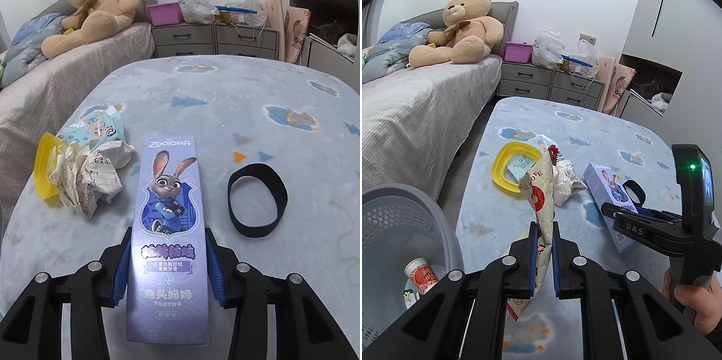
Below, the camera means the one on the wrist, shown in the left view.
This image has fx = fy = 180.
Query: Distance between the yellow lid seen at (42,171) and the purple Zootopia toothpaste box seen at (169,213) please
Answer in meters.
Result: Approximately 0.186 m
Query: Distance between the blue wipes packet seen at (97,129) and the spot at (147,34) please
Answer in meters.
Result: Approximately 1.253 m
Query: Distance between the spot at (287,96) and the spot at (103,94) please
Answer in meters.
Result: Approximately 0.342 m
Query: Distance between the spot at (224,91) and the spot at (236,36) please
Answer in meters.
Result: Approximately 1.180 m
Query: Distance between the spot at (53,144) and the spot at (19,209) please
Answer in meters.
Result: Approximately 0.100 m
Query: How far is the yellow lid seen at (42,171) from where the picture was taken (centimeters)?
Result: Approximately 18.6 cm
